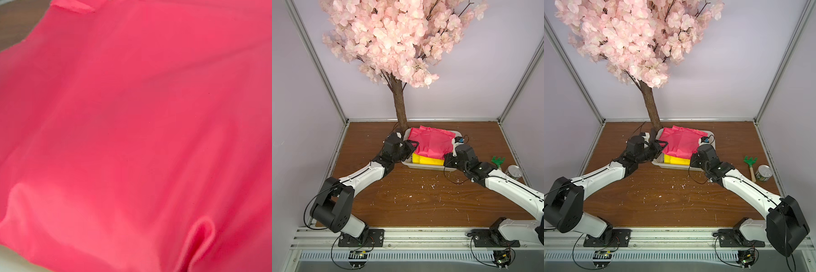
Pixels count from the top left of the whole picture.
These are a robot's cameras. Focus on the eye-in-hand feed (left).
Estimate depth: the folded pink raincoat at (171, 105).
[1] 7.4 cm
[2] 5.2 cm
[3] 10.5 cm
[3] 10.5 cm
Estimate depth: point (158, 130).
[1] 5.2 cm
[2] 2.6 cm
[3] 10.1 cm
[3] 10.1 cm
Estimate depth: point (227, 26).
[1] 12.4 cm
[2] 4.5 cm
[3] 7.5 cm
[1] 12.4 cm
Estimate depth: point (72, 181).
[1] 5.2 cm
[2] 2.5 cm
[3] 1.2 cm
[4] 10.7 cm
[4] 10.7 cm
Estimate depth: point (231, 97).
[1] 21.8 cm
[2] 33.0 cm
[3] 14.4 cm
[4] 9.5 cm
[4] 9.5 cm
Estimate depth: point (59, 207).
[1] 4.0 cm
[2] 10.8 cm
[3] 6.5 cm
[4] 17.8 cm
[2] 10.8 cm
